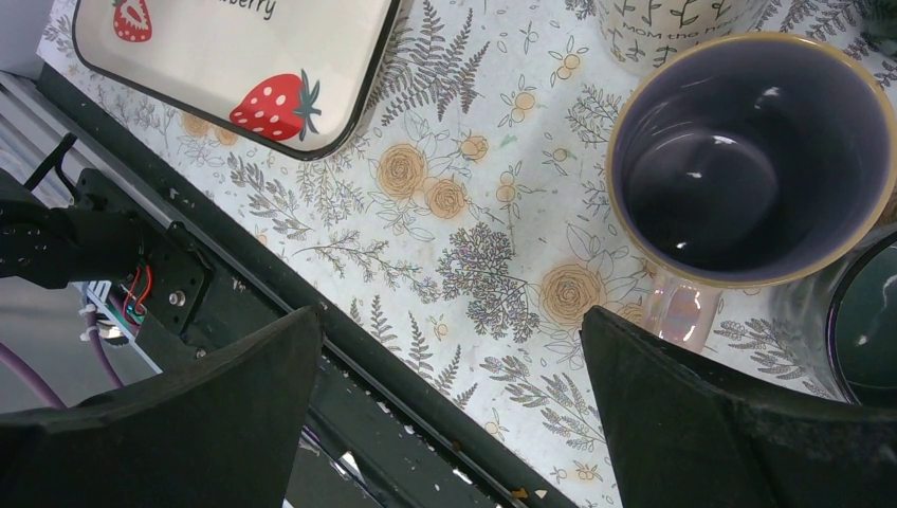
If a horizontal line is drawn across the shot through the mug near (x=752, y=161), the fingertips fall below it.
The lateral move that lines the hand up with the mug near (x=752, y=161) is 0.162 meters right.
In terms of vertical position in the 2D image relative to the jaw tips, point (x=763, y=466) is further down.
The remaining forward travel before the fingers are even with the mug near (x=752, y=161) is 0.115 meters.
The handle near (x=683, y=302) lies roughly 0.174 meters from the fingertips.
